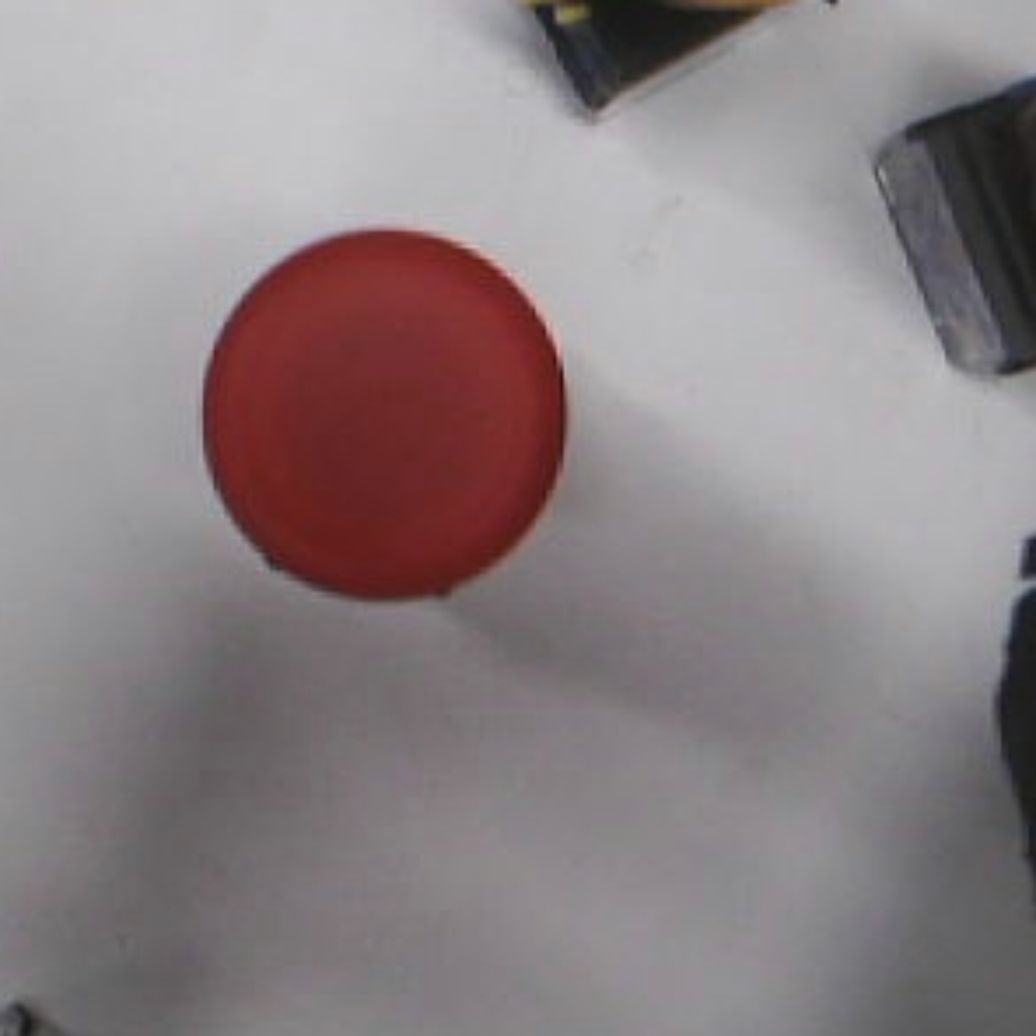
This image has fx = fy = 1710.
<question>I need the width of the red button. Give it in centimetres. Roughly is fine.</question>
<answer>Approximately 4cm</answer>
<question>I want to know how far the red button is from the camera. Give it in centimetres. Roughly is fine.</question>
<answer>Approximately 18cm</answer>
